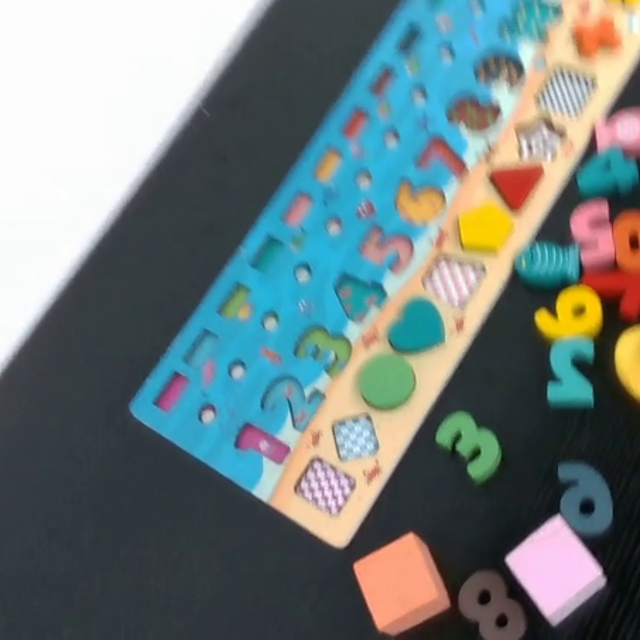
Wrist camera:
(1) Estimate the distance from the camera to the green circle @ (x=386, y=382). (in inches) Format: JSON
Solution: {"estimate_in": 20.7}
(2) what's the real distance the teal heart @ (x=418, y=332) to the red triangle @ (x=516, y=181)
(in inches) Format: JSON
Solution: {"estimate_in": 4.8}
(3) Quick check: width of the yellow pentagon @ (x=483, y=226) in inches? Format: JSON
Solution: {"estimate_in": 1.4}
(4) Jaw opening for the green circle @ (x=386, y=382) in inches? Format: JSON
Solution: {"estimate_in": 1.4}
